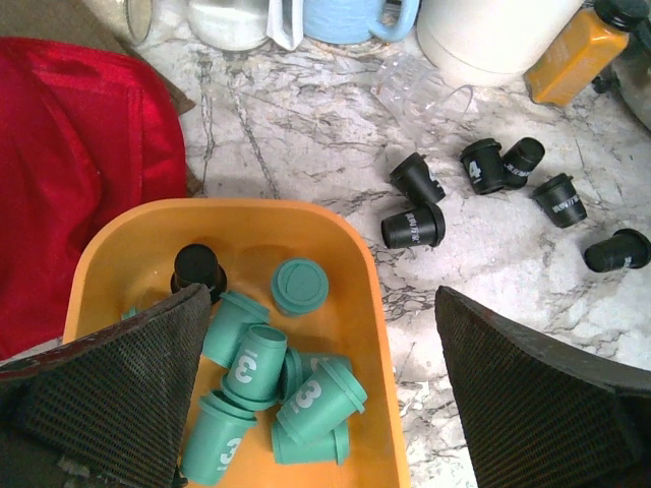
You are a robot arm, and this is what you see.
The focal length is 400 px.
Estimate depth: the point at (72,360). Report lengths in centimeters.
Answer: Close to 7.7 cm.
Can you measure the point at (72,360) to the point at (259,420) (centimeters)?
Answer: Estimated: 19.2 cm.
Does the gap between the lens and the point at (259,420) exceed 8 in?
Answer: yes
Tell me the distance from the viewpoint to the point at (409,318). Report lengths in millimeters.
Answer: It's about 299 mm away.
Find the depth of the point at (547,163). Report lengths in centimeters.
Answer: 39.4 cm, roughly.
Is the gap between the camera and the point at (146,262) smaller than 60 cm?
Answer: yes
